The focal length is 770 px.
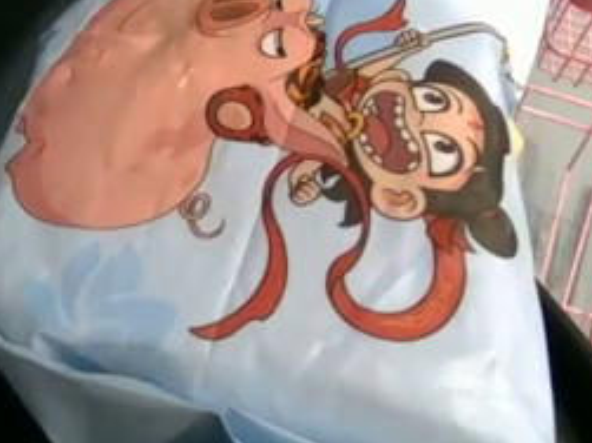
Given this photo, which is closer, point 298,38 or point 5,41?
point 298,38

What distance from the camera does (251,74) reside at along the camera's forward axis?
0.104 m

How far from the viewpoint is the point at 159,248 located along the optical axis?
0.301 feet

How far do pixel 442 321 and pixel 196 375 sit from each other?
0.093ft

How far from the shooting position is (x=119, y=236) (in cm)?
9.3

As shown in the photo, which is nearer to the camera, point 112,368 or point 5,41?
point 112,368

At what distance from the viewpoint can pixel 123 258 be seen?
0.301 feet

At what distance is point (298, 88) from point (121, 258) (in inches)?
1.30

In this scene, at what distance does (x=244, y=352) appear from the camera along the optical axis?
8.5 cm

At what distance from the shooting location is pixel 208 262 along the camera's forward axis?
9.0 cm

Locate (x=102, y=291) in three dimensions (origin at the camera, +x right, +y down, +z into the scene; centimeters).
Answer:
(-2.3, 0.8, 9.0)

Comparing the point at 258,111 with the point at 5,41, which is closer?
the point at 258,111

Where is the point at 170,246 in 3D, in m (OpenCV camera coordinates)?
(-0.015, 0.003, 0.091)

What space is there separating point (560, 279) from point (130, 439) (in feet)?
4.521

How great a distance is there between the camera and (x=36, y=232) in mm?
95

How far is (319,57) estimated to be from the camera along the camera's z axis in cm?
10.8

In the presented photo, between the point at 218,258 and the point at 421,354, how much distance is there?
25 millimetres

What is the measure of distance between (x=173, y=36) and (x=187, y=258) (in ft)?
0.116

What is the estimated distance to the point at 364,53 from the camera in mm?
109

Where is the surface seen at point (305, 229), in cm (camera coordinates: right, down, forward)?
(0.1, 0.1, 9.2)
